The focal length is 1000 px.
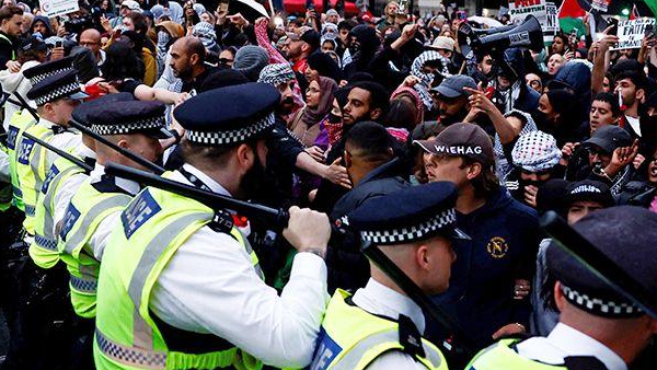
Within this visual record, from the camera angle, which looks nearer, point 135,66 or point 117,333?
point 117,333

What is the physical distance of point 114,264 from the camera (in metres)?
3.41

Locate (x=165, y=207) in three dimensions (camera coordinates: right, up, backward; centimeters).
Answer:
(-54, -7, -328)

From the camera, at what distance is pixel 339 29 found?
18660 millimetres

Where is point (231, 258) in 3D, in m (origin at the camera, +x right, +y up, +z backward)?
(-0.31, -0.23, -3.14)

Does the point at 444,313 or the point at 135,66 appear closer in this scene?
the point at 444,313

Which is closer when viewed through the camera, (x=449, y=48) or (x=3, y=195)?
(x=3, y=195)

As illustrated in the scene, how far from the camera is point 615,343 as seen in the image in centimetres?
232

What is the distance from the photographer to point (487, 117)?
7.33m

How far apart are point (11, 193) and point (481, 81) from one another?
16.0ft

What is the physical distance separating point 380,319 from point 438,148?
215 centimetres

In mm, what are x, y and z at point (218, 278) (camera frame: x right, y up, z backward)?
(-341, -290, -3079)

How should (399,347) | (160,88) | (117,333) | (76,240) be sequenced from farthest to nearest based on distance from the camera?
(160,88)
(76,240)
(117,333)
(399,347)

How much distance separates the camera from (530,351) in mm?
2371

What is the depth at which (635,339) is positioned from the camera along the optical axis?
233 cm

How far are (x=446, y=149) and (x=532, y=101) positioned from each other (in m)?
4.53

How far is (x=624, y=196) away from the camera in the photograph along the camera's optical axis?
5.64 metres

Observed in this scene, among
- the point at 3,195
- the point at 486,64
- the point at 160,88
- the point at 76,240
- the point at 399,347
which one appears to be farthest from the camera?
the point at 486,64

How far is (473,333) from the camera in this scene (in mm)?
4658

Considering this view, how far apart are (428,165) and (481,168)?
0.27 m

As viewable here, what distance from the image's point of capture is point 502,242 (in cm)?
471

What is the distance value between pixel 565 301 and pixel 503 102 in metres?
7.24

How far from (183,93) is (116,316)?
206 inches
